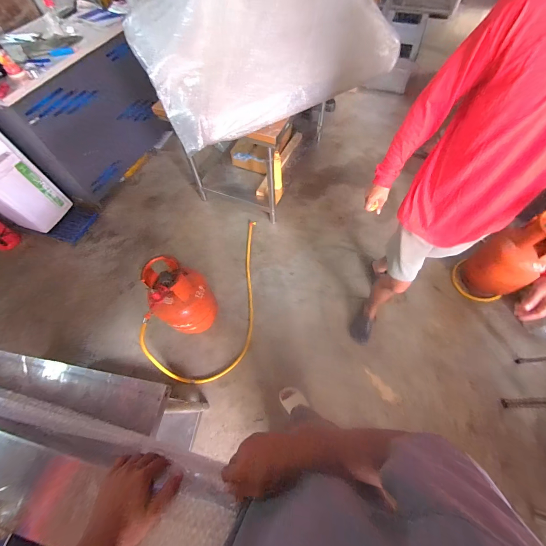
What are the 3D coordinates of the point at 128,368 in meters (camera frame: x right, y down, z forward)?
(-0.916, 0.607, 1.620)

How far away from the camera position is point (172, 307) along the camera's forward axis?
1268 mm

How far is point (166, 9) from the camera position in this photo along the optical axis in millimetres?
1148

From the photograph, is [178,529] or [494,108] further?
[494,108]

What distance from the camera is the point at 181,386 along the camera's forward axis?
5.138 feet

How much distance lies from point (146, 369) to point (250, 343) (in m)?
0.695

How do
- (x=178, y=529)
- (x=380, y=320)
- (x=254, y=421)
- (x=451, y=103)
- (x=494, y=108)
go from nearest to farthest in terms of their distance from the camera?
1. (x=178, y=529)
2. (x=494, y=108)
3. (x=451, y=103)
4. (x=254, y=421)
5. (x=380, y=320)

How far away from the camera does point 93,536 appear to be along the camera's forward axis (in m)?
0.367

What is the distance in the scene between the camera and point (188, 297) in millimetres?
1279

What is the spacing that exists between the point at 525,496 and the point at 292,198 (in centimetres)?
210.4

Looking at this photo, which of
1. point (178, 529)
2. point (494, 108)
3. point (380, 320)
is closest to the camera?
point (178, 529)

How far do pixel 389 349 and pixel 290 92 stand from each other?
1.541 metres

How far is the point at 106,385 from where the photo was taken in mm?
766

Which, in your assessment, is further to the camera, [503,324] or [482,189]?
[503,324]

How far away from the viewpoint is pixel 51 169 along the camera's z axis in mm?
1998

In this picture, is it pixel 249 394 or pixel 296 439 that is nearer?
pixel 296 439

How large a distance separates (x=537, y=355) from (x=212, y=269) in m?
2.173

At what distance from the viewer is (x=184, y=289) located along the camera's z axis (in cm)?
123.4

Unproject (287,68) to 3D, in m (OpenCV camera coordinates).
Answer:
(0.071, -1.015, 1.265)

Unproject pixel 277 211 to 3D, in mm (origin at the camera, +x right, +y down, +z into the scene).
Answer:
(37, -505, 2086)

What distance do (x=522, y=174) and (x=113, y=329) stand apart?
2.178 meters

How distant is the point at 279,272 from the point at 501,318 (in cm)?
145.7

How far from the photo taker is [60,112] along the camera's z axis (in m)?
1.804
